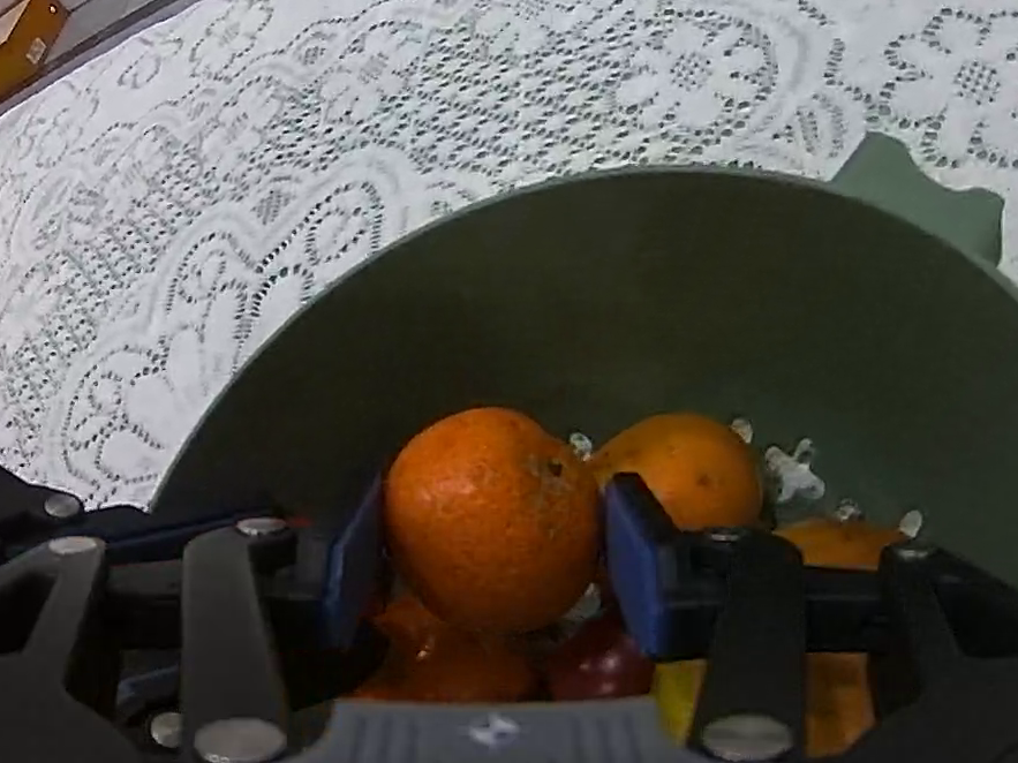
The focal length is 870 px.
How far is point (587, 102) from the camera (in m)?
0.302
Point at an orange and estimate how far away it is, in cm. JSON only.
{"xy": [492, 507], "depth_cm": 13.1}
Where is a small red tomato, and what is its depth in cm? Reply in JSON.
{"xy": [595, 663], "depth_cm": 16.9}
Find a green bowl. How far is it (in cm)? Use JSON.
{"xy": [851, 315], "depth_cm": 15.3}
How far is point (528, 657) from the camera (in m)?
0.181
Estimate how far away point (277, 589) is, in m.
0.096
